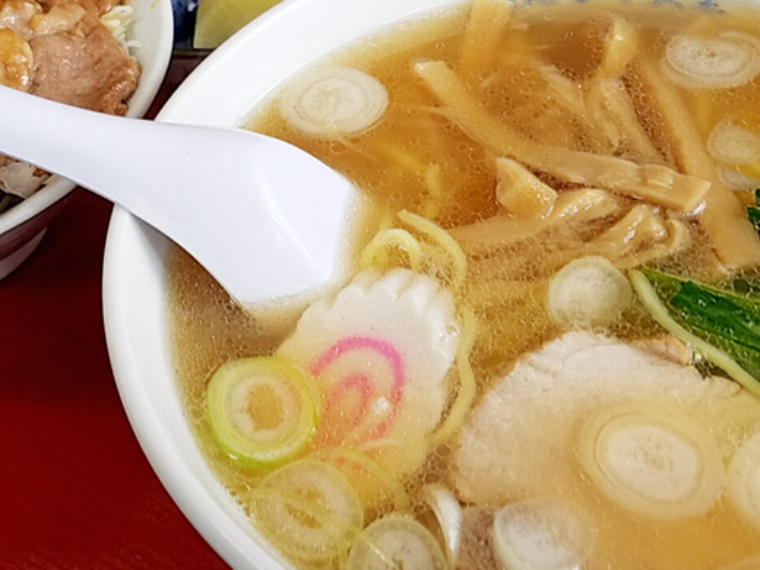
object width the sliced green onion located at x=652, y=461	2.3 cm
the white plastic spoon located at x=119, y=161 z-depth	32.0 cm
